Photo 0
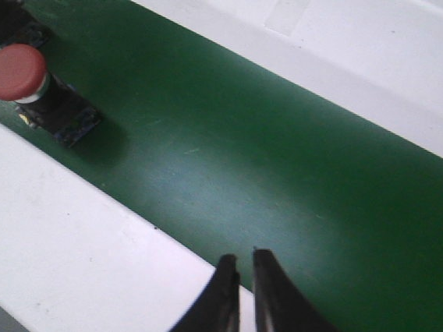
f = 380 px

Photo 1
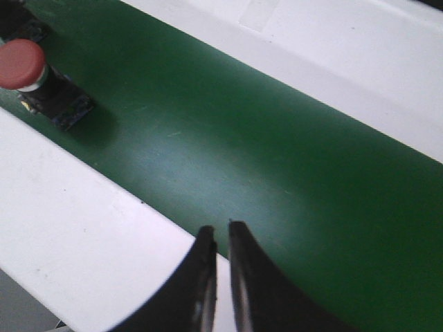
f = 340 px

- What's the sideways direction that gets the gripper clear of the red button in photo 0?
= right
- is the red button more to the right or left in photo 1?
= left
